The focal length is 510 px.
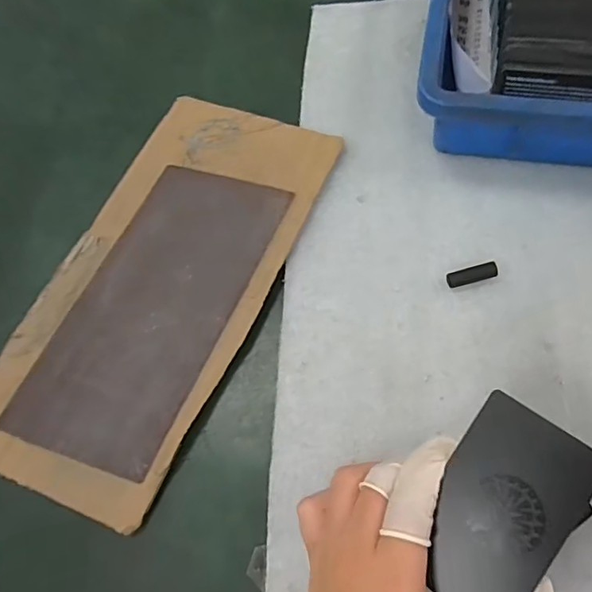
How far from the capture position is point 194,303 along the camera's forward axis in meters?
0.332

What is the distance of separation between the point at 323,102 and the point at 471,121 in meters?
0.124

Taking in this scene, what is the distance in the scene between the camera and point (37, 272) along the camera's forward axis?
0.365m

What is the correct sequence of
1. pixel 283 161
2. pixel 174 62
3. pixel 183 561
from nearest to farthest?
pixel 183 561 → pixel 283 161 → pixel 174 62

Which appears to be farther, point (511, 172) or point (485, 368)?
point (511, 172)

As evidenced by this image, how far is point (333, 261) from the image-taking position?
33.0 centimetres

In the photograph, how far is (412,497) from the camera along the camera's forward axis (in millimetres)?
205

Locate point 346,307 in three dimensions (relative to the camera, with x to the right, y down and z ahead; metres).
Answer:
(0.032, 0.008, 0.317)

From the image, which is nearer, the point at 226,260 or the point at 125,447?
the point at 125,447

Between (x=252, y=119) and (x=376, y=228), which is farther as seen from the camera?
(x=252, y=119)

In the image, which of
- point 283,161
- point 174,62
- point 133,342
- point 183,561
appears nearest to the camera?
point 183,561

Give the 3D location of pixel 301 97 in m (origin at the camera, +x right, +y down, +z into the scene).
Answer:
(0.006, -0.150, 0.387)

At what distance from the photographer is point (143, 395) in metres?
0.314

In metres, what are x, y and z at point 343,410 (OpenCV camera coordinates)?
(0.029, 0.066, 0.292)

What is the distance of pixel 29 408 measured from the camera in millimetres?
320

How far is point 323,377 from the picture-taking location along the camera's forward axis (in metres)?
0.304

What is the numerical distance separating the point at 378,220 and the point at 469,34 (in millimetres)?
178

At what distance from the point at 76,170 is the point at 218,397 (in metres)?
0.213

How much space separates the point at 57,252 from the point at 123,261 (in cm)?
4.9

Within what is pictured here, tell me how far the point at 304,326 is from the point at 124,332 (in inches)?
4.44

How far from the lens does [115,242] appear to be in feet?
1.183

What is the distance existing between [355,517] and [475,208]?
214 millimetres

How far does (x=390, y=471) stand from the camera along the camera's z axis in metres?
0.221
